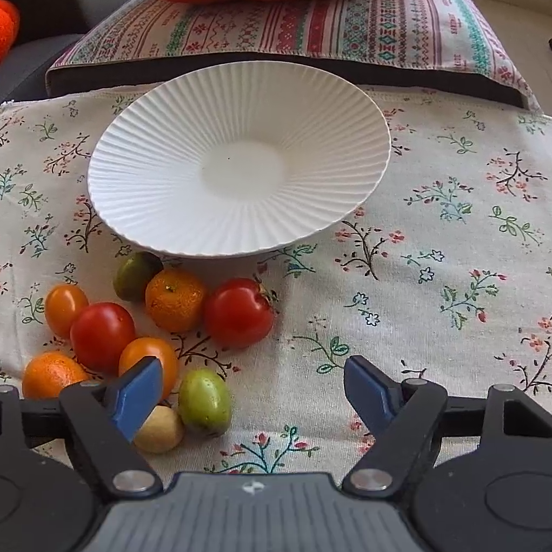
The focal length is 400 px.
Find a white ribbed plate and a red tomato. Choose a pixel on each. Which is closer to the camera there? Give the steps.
White ribbed plate: at (232, 159), depth ≈ 30.8 cm
Red tomato: at (238, 311), depth ≈ 20.9 cm
Compare the depths: 20.9 < 30.8
Answer: red tomato
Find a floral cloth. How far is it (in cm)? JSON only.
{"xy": [517, 247], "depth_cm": 23.4}
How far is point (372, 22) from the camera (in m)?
0.33
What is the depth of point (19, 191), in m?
0.34
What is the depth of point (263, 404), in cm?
20.2
